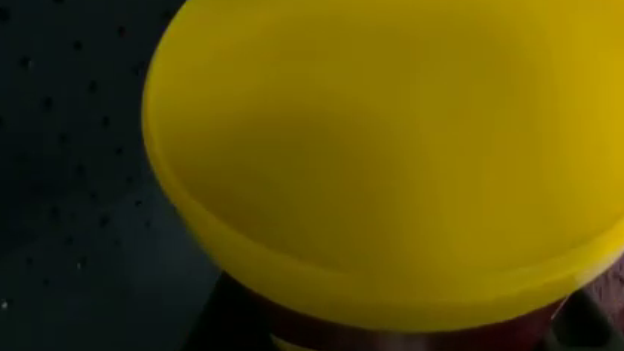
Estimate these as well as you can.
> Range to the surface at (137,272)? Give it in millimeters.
~370 mm
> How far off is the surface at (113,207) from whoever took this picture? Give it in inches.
~14.4 in
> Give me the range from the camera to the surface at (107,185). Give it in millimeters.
~355 mm
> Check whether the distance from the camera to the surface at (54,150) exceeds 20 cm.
yep
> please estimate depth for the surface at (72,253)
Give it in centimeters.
~35.6 cm
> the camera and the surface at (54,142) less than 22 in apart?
yep
